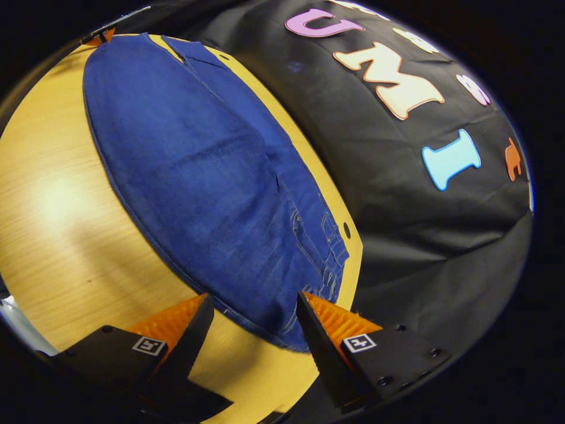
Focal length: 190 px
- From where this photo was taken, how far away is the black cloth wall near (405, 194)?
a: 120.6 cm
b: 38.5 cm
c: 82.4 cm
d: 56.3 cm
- d
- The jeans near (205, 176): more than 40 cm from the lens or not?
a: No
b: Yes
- a
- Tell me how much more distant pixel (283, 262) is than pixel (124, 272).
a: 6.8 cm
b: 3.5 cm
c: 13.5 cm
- c
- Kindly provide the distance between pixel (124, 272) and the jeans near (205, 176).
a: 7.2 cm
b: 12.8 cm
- b
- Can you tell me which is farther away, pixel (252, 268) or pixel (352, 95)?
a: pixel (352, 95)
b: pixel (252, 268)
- a
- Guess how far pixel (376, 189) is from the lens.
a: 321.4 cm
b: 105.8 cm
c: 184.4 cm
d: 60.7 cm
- d
